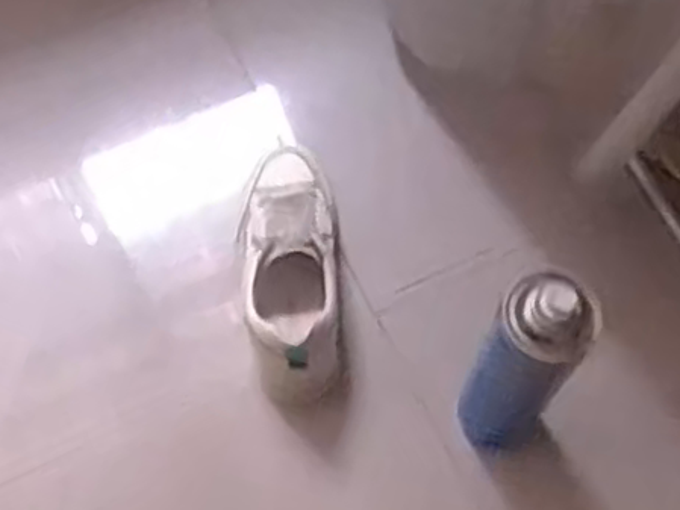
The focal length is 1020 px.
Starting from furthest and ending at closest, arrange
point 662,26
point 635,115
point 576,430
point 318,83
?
point 318,83 > point 576,430 > point 635,115 > point 662,26

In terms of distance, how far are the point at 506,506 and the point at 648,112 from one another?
1.084ft

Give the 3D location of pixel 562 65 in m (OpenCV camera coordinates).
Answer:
(0.178, -0.151, 0.830)

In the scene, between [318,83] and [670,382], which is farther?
[318,83]

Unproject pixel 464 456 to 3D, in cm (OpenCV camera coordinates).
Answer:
(10.2, 16.5, 83.9)

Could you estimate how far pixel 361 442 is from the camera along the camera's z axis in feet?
2.751

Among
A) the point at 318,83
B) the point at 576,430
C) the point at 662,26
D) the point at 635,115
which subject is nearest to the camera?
the point at 662,26

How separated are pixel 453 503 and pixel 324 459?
0.111 meters

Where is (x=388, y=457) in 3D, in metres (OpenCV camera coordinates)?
(0.040, 0.167, 0.838)

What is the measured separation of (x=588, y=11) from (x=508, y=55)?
10.2cm

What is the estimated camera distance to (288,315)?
84.3cm

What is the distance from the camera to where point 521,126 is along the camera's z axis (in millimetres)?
905

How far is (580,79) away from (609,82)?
3.0 centimetres

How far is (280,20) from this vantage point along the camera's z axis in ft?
3.772

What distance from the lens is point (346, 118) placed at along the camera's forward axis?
1193 mm

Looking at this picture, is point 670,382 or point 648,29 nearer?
point 648,29

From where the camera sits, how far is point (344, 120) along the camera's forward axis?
1.191 metres

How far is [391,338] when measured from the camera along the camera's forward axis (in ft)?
2.776

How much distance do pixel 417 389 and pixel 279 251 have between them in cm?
16.2

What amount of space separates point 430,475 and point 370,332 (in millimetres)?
128

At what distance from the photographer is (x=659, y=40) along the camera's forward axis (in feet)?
2.416

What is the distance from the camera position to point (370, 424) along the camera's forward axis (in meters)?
0.841
